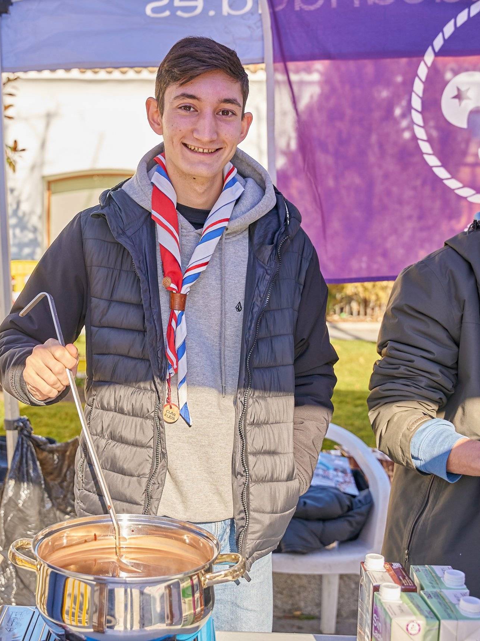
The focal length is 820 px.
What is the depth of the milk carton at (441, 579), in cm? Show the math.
Opposite edges: (411, 577), (465, 576)
True size ≈ 8.4 cm
Size in the image = √((465 - 411)² + (577 - 576)²) = 54 px
Depth = focal length · true size / size in the image = 820 · 8.4 / 54 = 127.6 cm
